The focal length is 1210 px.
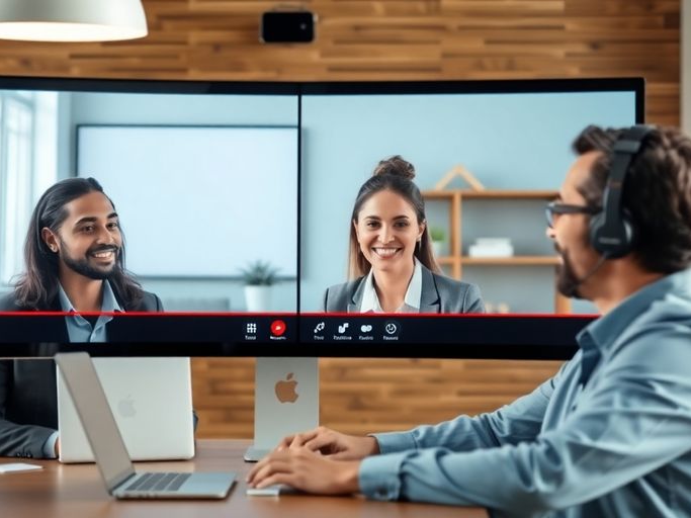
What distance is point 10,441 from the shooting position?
7.37ft

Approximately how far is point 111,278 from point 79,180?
190 mm

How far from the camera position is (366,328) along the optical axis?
224 centimetres

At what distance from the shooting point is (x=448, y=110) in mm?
2269

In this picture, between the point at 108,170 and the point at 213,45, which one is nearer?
the point at 108,170

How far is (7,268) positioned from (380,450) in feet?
2.47

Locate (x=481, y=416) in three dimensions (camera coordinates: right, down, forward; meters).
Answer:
(0.25, 0.29, 2.20)

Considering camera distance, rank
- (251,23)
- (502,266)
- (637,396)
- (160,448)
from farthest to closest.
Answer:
(251,23) → (502,266) → (160,448) → (637,396)

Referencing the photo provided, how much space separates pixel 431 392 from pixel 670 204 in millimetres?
3661

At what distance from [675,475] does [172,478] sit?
30.8 inches

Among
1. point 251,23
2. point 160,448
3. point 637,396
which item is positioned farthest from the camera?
point 251,23

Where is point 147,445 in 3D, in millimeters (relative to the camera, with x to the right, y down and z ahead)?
(-362, 341, 2195)

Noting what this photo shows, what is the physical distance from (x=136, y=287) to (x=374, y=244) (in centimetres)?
45

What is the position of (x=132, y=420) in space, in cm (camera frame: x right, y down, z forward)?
(-39, 30, 220)

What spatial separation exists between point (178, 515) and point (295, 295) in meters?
0.65

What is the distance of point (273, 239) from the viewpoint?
2.25 m

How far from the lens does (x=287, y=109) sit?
89.1 inches

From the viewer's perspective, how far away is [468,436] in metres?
2.13

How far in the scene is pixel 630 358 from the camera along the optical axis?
5.32 feet

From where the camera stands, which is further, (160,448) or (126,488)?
(160,448)

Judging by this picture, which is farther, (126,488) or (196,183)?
(196,183)

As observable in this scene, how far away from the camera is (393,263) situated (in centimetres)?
219

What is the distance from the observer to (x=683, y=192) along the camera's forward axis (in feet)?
5.54
